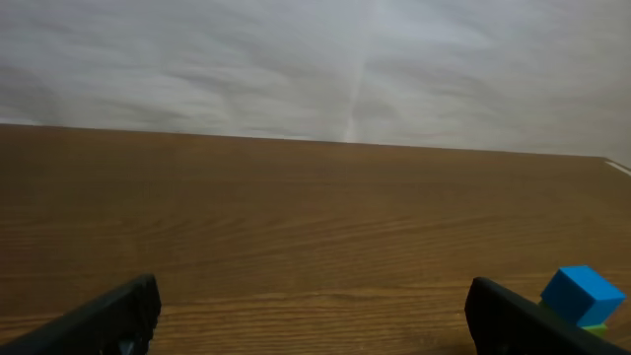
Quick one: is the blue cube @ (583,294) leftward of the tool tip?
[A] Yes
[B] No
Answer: [B]
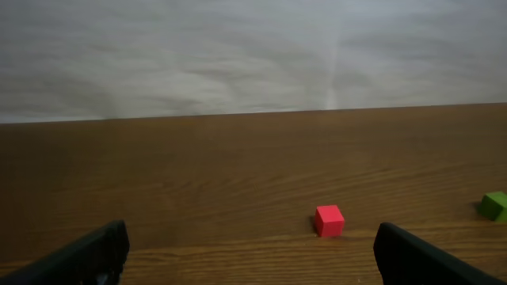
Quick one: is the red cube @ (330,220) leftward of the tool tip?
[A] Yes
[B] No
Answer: [B]
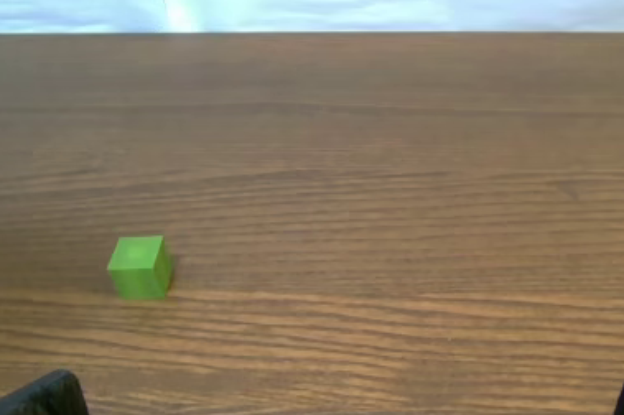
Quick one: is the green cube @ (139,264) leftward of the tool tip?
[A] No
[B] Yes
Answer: [B]
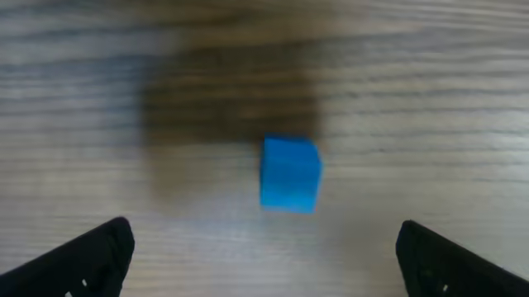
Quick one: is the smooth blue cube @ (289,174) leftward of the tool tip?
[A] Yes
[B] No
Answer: [B]
